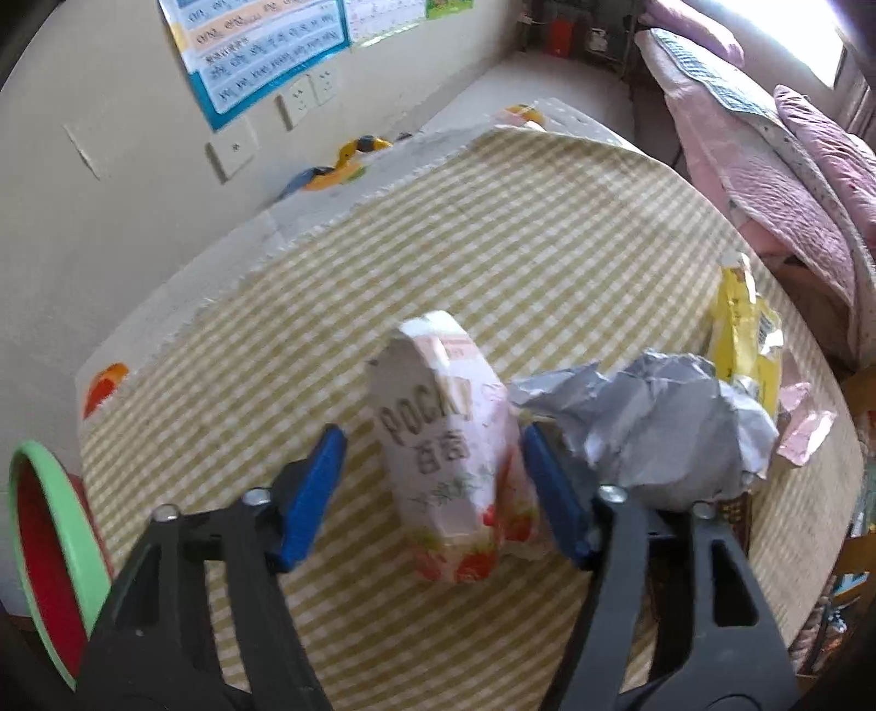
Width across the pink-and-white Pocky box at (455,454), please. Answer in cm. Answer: approx. 4.9 cm
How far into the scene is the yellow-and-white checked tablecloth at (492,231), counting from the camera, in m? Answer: approx. 0.185 m
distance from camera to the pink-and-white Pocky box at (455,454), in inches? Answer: approx. 3.9 in
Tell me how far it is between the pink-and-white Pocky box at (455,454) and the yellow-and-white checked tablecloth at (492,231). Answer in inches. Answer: approx. 5.3 in
